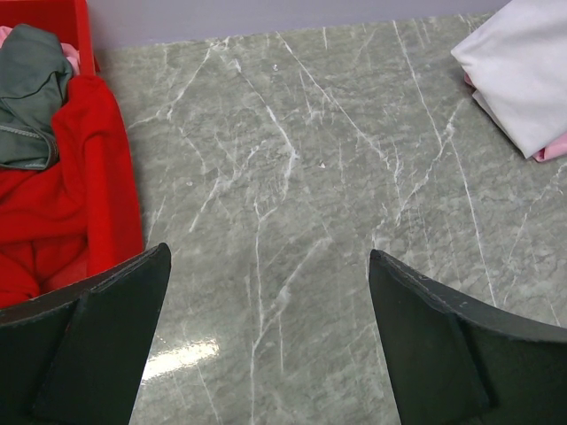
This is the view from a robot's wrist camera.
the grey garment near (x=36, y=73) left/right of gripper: left
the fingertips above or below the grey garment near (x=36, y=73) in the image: below
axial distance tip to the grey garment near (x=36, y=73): 28 cm
